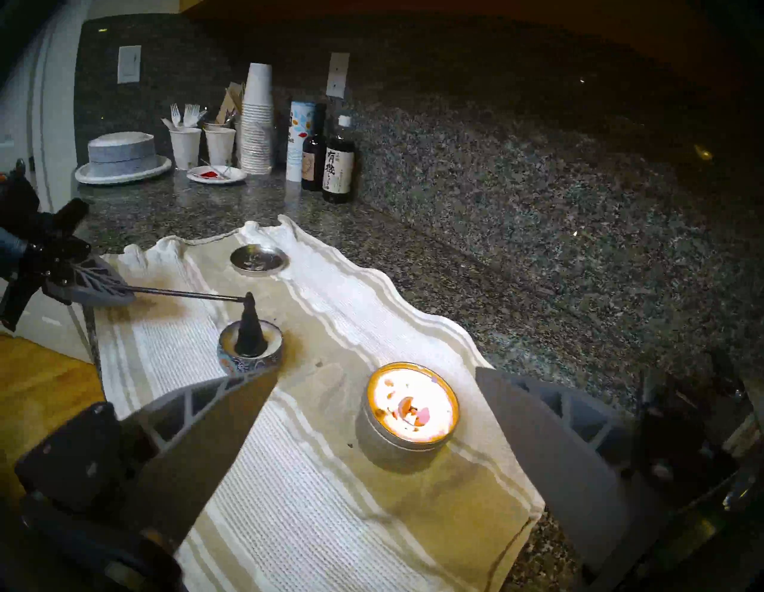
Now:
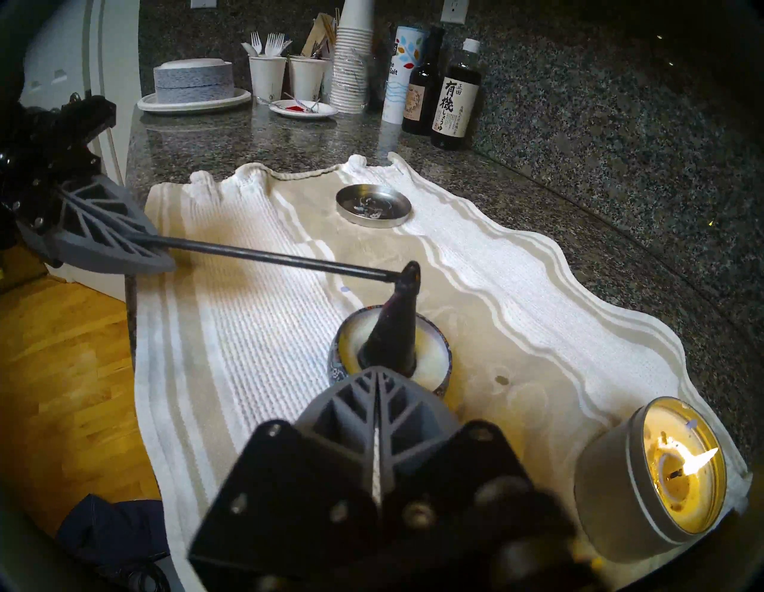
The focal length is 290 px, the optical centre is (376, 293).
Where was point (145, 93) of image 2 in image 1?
[80, 162]
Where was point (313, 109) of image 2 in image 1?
[225, 174]
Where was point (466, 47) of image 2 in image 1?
[340, 122]
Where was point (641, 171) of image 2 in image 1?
[475, 208]
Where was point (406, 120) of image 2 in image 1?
[303, 180]
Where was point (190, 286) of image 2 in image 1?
[128, 323]
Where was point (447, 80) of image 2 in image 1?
[328, 150]
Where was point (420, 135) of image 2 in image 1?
[315, 191]
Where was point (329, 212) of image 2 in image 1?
[224, 267]
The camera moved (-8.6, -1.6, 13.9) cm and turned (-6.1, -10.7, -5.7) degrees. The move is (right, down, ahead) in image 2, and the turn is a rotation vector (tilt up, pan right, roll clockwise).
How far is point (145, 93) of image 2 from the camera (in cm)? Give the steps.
In image 1: (80, 162)
Lens distortion: too large to triangulate
Estimated depth ≈ 60.9 cm
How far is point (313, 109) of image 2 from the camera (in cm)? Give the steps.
In image 1: (225, 174)
Lens distortion: too large to triangulate
Estimated depth ≈ 61.6 cm
